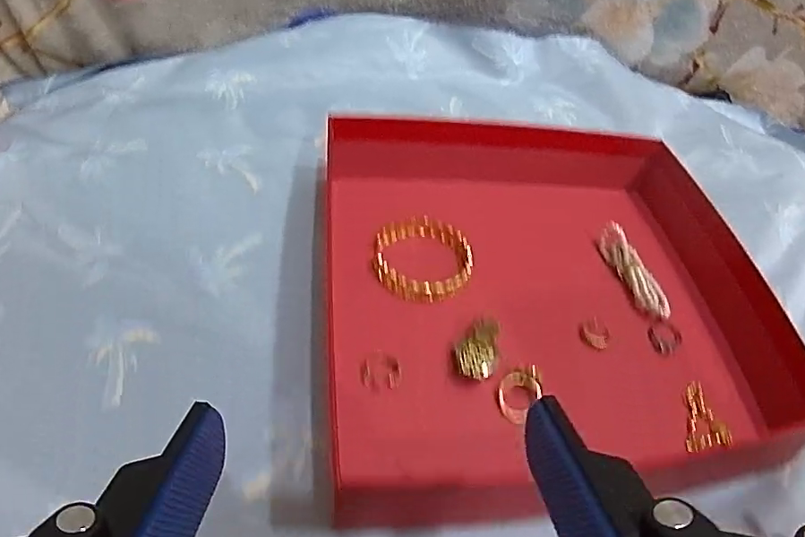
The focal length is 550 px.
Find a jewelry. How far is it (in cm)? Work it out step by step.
Pixel: (407, 287)
Opposite edges: (373, 259), (472, 259)
Size in pixels = 472 - 373 = 99 px
Actual size ~ 5.7 cm
Depth = focal length * actual size / size in pixels = 550 * 5.7 / 99 = 31.7 cm
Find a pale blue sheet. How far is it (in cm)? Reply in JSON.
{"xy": [20, 331], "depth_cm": 24.8}
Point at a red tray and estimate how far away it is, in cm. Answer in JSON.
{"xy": [427, 448], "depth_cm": 22.7}
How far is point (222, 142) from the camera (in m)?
0.374
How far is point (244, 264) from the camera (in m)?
0.303
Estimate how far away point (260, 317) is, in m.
0.275
